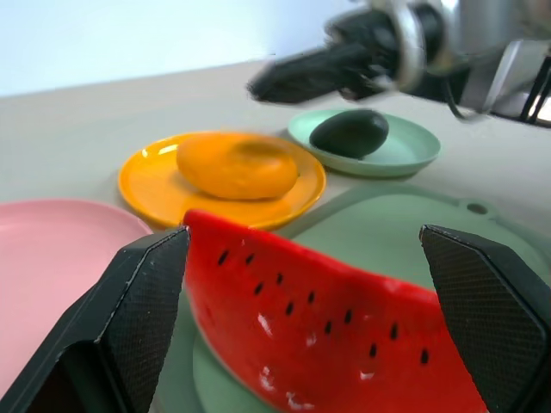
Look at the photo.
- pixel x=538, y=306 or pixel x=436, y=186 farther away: pixel x=436, y=186
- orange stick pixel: not in this picture
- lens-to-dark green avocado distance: 389 mm
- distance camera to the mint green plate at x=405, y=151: 432 mm
